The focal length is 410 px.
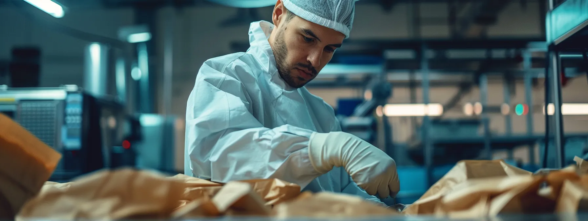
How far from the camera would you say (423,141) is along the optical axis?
17.8ft

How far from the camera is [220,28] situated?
774 centimetres

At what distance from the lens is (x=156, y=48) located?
732 centimetres

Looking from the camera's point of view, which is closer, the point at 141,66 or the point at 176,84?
the point at 141,66

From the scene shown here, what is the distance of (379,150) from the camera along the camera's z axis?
81 centimetres

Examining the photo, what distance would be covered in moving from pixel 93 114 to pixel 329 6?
221cm

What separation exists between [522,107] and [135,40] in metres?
6.00

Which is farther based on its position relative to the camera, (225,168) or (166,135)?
(166,135)

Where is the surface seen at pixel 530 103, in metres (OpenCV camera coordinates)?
(3.04, -0.09, 5.23)

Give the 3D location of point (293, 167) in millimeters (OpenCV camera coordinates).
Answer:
(-1, 115, 818)

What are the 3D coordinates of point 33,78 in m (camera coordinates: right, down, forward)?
(-1.74, -0.21, 2.73)

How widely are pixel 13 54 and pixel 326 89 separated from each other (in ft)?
19.5

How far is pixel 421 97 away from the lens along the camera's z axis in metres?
7.88

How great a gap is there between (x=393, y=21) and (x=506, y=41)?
10.9 ft

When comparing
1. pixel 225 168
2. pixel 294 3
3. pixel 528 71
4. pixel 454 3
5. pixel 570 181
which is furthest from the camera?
pixel 454 3

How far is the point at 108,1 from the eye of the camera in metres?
6.70

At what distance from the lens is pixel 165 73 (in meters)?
6.51

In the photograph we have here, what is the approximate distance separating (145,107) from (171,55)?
1.44m

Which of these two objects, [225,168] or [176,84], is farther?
[176,84]

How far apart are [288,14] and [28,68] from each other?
7.68ft

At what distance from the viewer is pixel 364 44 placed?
462cm

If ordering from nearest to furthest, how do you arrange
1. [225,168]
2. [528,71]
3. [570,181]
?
1. [570,181]
2. [225,168]
3. [528,71]

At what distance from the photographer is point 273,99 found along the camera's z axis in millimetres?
1140
